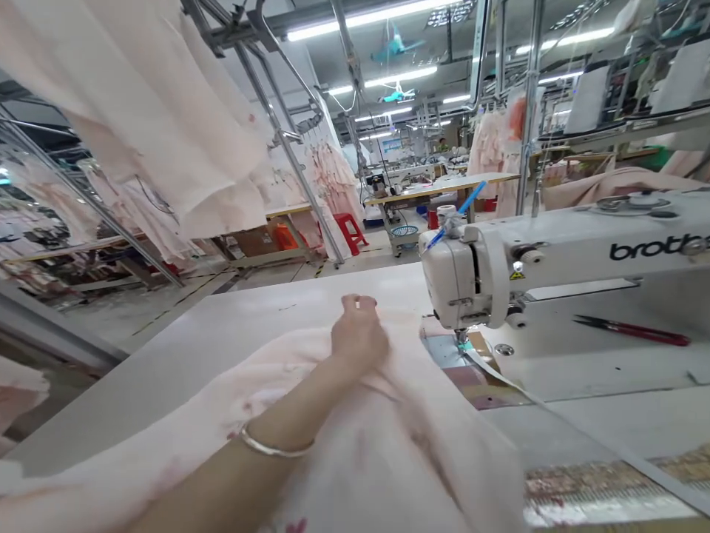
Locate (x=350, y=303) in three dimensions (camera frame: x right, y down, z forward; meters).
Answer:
(-0.005, 0.065, 0.314)

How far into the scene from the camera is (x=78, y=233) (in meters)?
2.534

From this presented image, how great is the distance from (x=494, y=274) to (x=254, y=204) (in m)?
0.438

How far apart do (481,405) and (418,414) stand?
8.9cm

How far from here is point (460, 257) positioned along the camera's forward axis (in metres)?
0.186

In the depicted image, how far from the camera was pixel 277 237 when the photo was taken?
2.899m

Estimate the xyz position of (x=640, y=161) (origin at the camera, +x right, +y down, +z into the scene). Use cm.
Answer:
(241.7, -118.6, 171.1)

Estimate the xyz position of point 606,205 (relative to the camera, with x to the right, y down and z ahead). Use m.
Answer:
(0.216, -0.070, 0.177)

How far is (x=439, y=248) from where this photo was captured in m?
0.195

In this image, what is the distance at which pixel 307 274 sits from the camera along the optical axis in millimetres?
2440

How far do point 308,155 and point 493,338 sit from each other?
254.0 cm

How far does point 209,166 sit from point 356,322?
1.094 ft

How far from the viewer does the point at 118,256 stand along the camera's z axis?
8.319ft

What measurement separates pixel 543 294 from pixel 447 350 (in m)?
0.220

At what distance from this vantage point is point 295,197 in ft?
7.621

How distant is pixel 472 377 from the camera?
0.265 m

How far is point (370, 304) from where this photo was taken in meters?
0.311

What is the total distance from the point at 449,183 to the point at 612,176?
11.158ft
